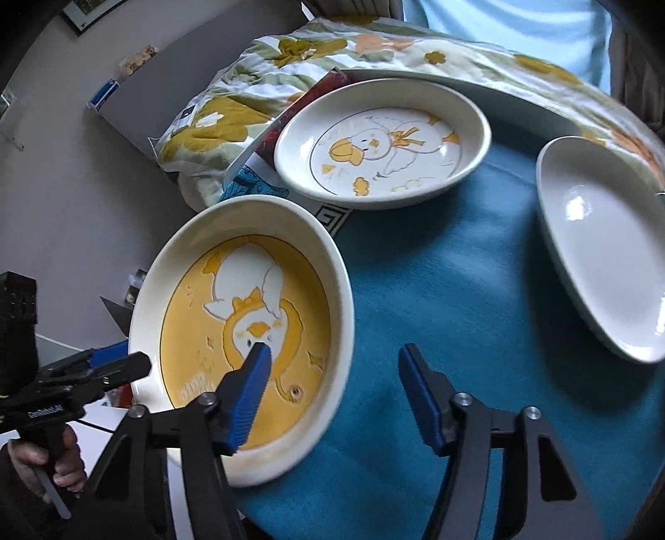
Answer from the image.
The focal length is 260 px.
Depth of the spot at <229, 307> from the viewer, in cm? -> 17.5
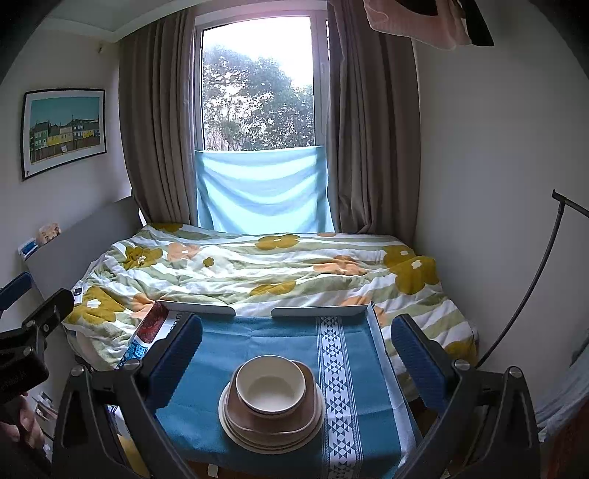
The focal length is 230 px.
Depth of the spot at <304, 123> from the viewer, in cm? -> 149.5
